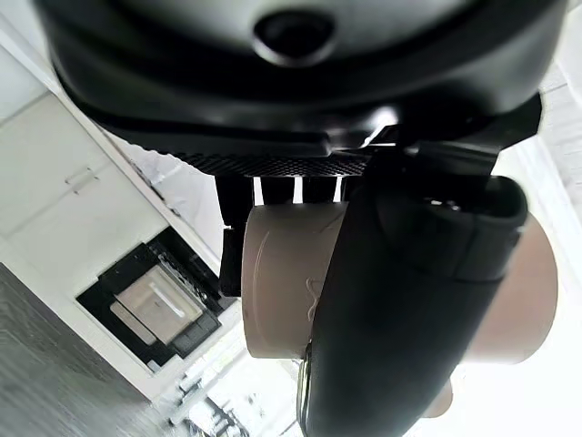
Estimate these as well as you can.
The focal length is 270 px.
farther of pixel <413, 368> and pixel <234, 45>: pixel <413, 368>
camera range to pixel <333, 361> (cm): 7.9
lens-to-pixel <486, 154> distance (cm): 5.7
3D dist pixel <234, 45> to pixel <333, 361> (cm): 7.9
